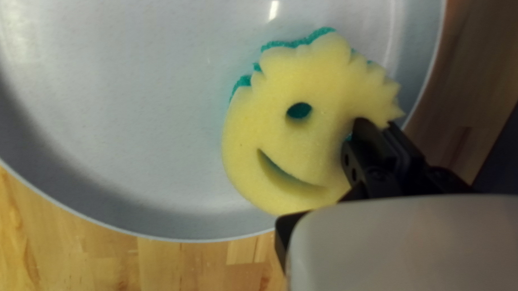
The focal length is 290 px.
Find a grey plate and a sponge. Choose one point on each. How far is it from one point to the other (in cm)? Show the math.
Grey plate: pixel (121, 101), depth ~ 16.4 cm
Sponge: pixel (262, 129), depth ~ 14.8 cm
Offset across the image ~ 8.3 cm
Depth offset = 16.4 - 14.8 = 1.6 cm
Distance = sqrt(offset across the image**2 + depth offset**2) = sqrt(8.3**2 + 1.6**2) = 8.5 cm
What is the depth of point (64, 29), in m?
0.143
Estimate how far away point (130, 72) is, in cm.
15.8
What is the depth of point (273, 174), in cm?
16.4
